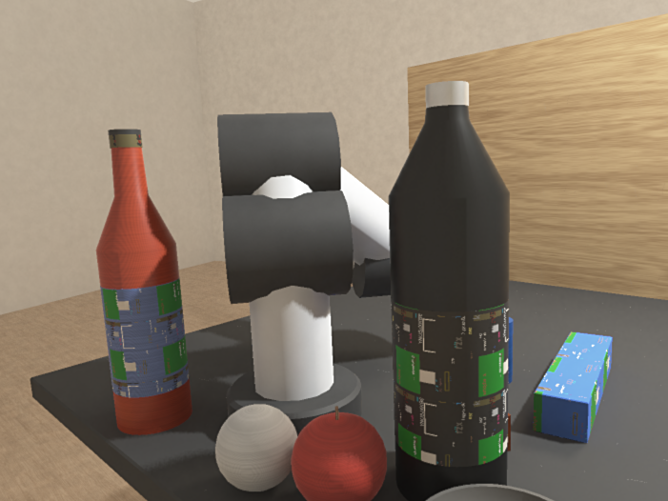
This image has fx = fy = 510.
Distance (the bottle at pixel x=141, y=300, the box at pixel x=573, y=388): 421 mm
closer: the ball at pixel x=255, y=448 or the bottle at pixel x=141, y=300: the ball
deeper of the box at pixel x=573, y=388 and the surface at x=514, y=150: the surface at x=514, y=150
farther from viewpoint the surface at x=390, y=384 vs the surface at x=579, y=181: the surface at x=579, y=181
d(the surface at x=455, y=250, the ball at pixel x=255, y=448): 211 mm
